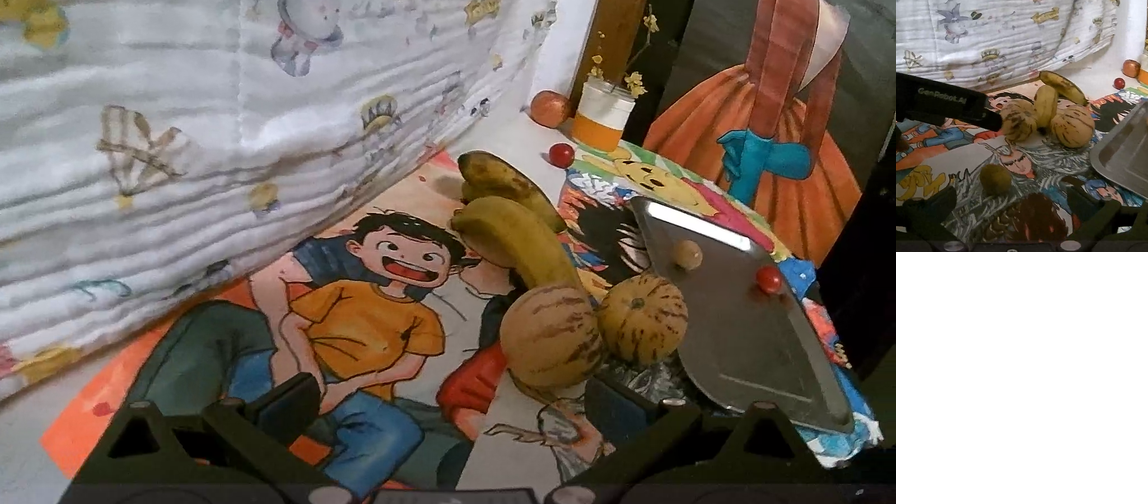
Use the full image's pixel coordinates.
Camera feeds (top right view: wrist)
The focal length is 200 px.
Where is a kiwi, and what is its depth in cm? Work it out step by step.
Pixel: (995, 179)
Edges: (979, 179), (1012, 179)
Size in pixels = 1012 − 979 = 33 px
True size ≈ 2.9 cm
Depth = focal length × true size / size in pixels = 200 × 2.9 / 33 = 17.6 cm
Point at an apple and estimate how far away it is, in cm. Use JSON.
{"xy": [1131, 69], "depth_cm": 53.8}
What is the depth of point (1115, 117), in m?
0.319
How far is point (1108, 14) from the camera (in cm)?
42.5
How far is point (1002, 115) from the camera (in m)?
0.234
